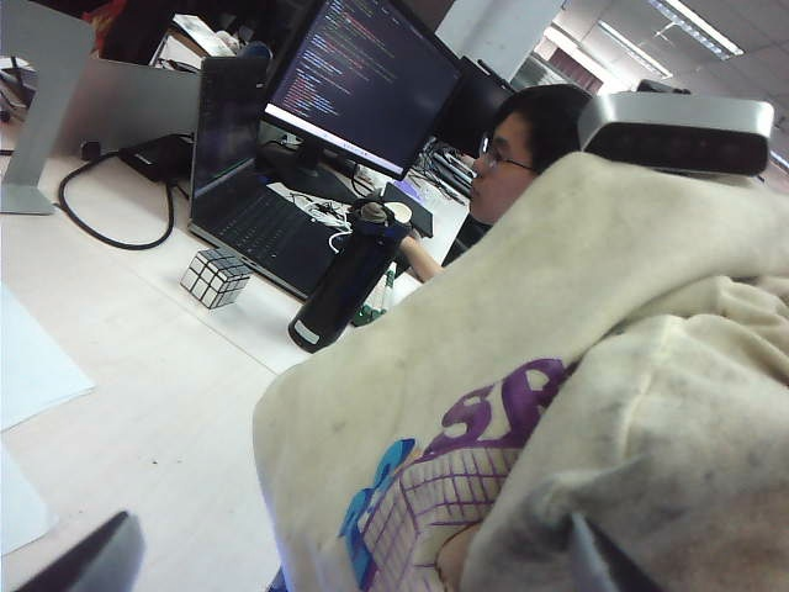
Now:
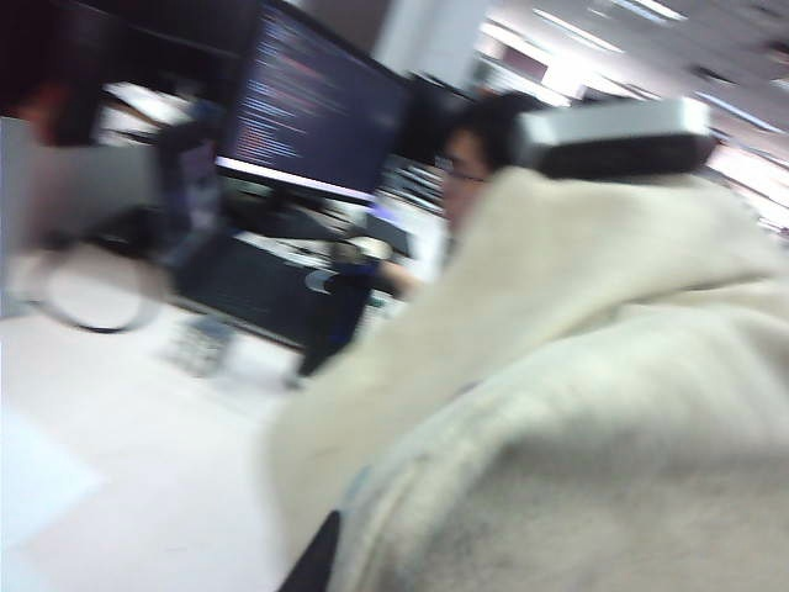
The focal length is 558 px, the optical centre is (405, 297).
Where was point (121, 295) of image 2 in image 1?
[143, 215]
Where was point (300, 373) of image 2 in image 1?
[304, 324]
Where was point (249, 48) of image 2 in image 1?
[316, 1]
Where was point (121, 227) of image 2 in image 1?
[154, 150]
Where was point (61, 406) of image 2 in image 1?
[68, 306]
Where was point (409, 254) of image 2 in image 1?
[427, 233]
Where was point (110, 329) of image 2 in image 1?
[125, 245]
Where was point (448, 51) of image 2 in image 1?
[505, 44]
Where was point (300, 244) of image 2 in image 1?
[322, 203]
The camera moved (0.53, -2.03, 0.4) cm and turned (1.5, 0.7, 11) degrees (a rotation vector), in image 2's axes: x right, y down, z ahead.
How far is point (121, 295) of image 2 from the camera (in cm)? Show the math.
Same point in image 1: (143, 215)
Lens distortion: small
Corrected for the turn = (143, 215) rotated by (-1.5, -0.7, -11) degrees = (126, 282)
Shift in y = 282 - 295 = -13 px
Pixels from centre = 282 - 297 = -15 px
Depth = (focal length * move down - pixels from centre * move ahead) / shift = (558 * (-2.03) - (-15) * 0.4) / (-13) = (-1132.74 - (-6)) / (-13) = -1126.74 / (-13) = 86.7 cm
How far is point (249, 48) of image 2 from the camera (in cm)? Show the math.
Same point in image 1: (316, 1)
Lens distortion: small
Corrected for the turn = (316, 1) rotated by (-1.5, -0.7, -11) degrees = (257, 41)
Shift in x = 257 - 249 = 8 px, too small to triangulate
Depth ~ 112.5 cm
